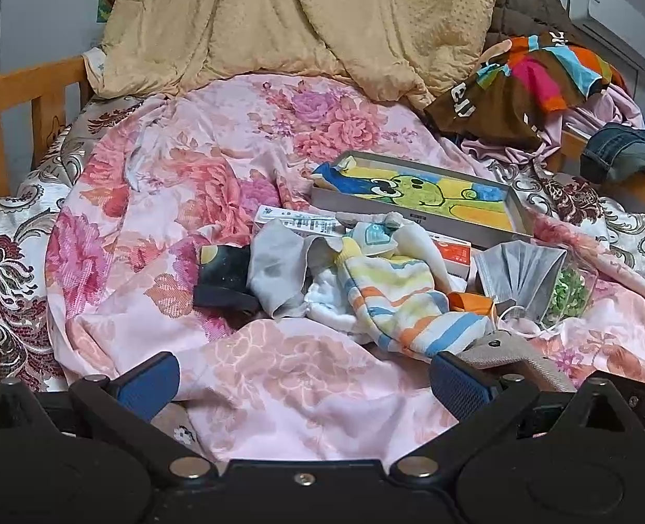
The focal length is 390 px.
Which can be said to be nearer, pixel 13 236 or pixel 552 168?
pixel 13 236

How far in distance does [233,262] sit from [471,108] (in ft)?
2.608

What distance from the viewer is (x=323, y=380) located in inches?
10.23

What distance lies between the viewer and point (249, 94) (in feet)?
2.747

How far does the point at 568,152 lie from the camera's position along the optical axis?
2.454 feet

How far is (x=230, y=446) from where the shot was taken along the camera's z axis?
8.38 inches

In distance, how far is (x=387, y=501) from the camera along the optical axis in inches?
2.03

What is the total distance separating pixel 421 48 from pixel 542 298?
0.937 meters

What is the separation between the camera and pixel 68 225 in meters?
0.274

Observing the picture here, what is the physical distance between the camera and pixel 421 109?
0.937 m

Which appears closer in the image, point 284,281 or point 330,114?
point 284,281

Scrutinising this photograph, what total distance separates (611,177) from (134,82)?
1.002 metres

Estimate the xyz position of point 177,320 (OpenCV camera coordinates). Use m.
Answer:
(-0.105, 0.043, 0.269)

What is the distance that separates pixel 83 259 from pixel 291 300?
0.176m

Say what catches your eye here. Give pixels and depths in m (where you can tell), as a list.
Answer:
- pink floral quilt (290, 382): 0.256 m
- knit sock (403, 299)
- black sock (222, 276): 0.316 m
- grey sock (279, 268): 0.339 m

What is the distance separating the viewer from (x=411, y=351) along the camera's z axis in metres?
0.248

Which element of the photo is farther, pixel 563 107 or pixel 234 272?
pixel 563 107

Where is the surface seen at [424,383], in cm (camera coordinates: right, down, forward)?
(7.3, 8.6, 26.3)
